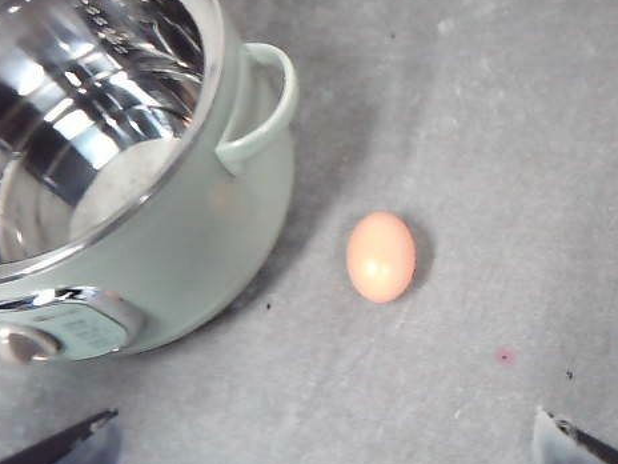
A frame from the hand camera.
In camera coordinates, the egg has a depth of 35.8 cm.
The true width of the egg is 4.2 cm.
